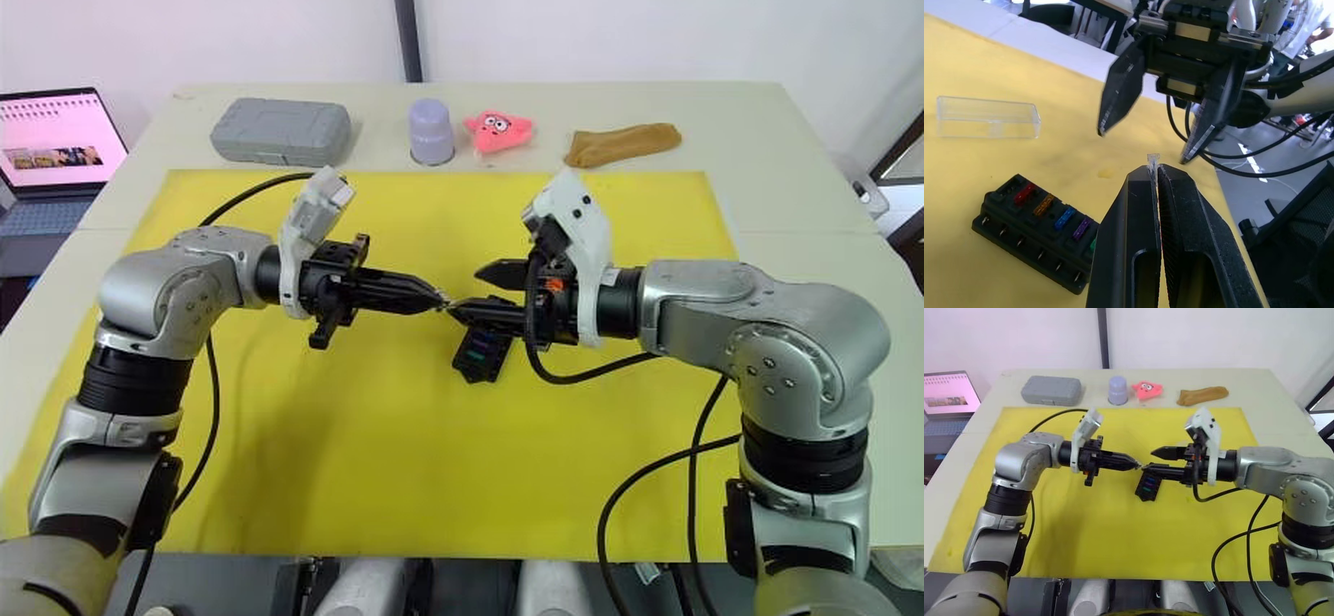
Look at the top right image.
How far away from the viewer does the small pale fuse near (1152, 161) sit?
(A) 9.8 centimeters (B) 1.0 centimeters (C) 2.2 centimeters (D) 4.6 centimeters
A
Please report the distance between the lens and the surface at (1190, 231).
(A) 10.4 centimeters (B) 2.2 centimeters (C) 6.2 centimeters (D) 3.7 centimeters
C
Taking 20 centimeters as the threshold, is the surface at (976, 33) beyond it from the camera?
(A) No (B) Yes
B
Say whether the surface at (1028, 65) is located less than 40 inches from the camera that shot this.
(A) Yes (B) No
A
